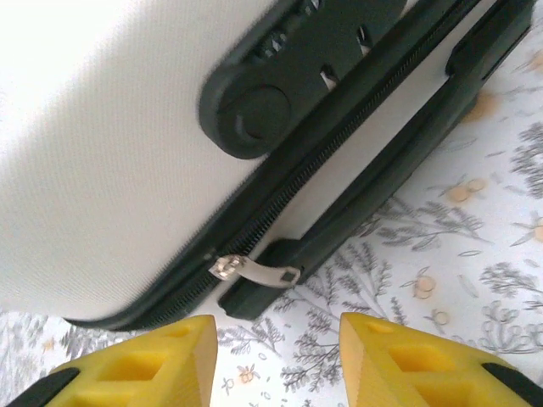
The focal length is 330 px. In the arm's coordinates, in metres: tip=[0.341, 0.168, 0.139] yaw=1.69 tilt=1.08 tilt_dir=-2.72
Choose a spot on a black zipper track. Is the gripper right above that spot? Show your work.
Black zipper track: pixel (303, 174)
Going straight down, the gripper lands at: (387, 366)
Error right in the image ~ 0.008 m (as if seen from straight overhead; perspective puts the point's pixel left of the landing spot)
Error up in the image ~ 0.057 m
Image right, in the arm's axes = (cos(yaw), sin(yaw)) = (cos(1.69), sin(1.69)) = (-0.119, 0.993)
Image up, in the arm's axes = (-sin(yaw), cos(yaw)) = (-0.993, -0.119)
Move = error right * image right + error up * image up = 0.008 * (-0.119, 0.993) + 0.057 * (-0.993, -0.119) = (-0.058, 0.001) m
Goal = tip + move = (0.341, 0.168) + (-0.058, 0.001) = (0.283, 0.169) m
Length of the move = sqrt((-0.058)**2 + 0.001**2) = 0.058 m
Lined up (within 0.02 m)? 0.058 >= 0.02, so no
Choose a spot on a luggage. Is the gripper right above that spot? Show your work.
Luggage: pixel (111, 170)
Going straight down, the gripper lands at: (387, 366)
Error right in the image ~ -0.031 m
Error up in the image ~ 0.042 m
Image right, in the arm's axes = (cos(yaw), sin(yaw)) = (cos(1.69), sin(1.69)) = (-0.119, 0.993)
Image up, in the arm's axes = (-sin(yaw), cos(yaw)) = (-0.993, -0.119)
Move = error right * image right + error up * image up = -0.031 * (-0.119, 0.993) + 0.042 * (-0.993, -0.119) = (-0.038, -0.036) m
Goal = tip + move = (0.341, 0.168) + (-0.038, -0.036) = (0.303, 0.132) m
Length of the move = sqrt((-0.038)**2 + (-0.036)**2) = 0.052 m
Lined up (within 0.02 m)? 0.052 >= 0.02, so no
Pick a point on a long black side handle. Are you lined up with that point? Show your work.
Long black side handle: pixel (407, 162)
Going straight down, the gripper lands at: (387, 366)
Error right in the image ~ 0.043 m
Error up in the image ~ 0.081 m
Image right, in the arm's axes = (cos(yaw), sin(yaw)) = (cos(1.69), sin(1.69)) = (-0.119, 0.993)
Image up, in the arm's axes = (-sin(yaw), cos(yaw)) = (-0.993, -0.119)
Move = error right * image right + error up * image up = 0.043 * (-0.119, 0.993) + 0.081 * (-0.993, -0.119) = (-0.086, 0.033) m
Goal = tip + move = (0.341, 0.168) + (-0.086, 0.033) = (0.255, 0.201) m
Length of the move = sqrt((-0.086)**2 + 0.033**2) = 0.092 m
Lined up (within 0.02 m)? 0.092 >= 0.02, so no
